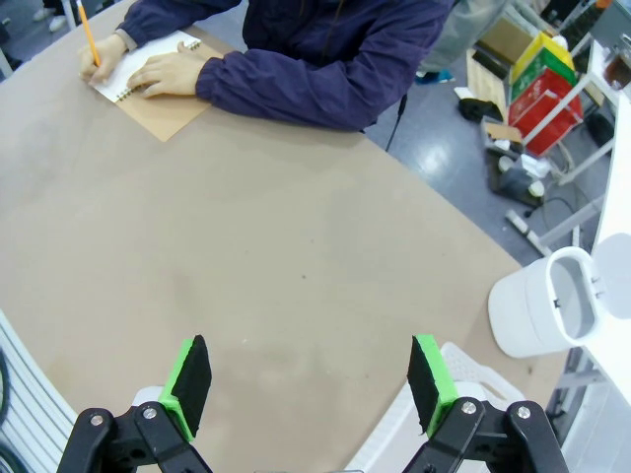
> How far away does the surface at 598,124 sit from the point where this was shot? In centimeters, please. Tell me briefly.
From the viewpoint of this photo, the surface at 598,124 is 219.1cm away.
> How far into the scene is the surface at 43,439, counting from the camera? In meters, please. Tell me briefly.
Looking through the camera, the surface at 43,439 is about 0.325m away.
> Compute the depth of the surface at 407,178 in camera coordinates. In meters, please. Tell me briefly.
The surface at 407,178 sits 0.557m from the camera.
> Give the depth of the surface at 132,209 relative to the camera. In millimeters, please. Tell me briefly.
Relative to the camera, the surface at 132,209 sits at a depth of 460mm.
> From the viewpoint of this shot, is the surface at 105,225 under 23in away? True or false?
true
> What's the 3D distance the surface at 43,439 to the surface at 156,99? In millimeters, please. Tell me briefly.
The vector from the surface at 43,439 to the surface at 156,99 has a length of 552mm.
